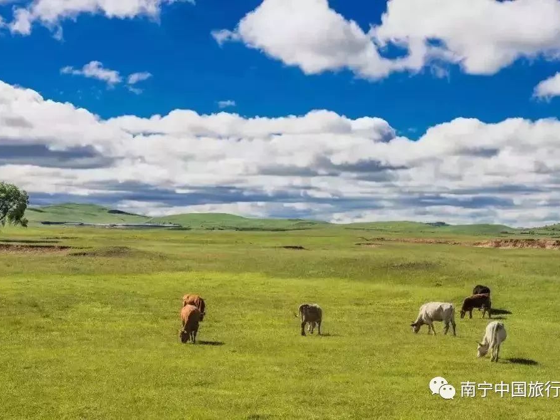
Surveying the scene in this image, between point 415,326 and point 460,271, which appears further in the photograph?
point 460,271

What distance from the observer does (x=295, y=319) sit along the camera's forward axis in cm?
3983

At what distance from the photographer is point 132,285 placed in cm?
5619

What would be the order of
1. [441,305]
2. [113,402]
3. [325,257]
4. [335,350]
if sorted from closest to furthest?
[113,402] → [335,350] → [441,305] → [325,257]

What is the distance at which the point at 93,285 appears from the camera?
5459 centimetres

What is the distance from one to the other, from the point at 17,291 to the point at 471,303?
36405 millimetres

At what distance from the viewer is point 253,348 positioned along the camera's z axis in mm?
29113

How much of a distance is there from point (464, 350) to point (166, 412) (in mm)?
16496

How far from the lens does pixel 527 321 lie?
41792 mm

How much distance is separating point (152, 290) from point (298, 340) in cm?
2488

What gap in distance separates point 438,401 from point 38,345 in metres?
19.0

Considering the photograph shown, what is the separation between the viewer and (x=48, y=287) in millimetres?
51713

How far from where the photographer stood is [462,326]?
39.2m

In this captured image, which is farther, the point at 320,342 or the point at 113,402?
the point at 320,342

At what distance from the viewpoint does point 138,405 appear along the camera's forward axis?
1943cm

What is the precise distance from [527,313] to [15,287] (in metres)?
42.5

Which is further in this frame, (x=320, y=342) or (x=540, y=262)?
(x=540, y=262)

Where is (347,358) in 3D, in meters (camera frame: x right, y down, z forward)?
(3.03, 6.75, 26.90)

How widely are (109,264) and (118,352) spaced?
49857 millimetres

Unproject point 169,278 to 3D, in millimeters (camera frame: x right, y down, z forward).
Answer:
(-12058, 7441, 64224)

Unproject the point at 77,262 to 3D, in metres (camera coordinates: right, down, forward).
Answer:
(-26.15, 6.77, 75.55)

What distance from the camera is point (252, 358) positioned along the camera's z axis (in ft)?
87.0

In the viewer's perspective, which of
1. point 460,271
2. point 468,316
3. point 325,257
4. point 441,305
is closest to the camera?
point 441,305
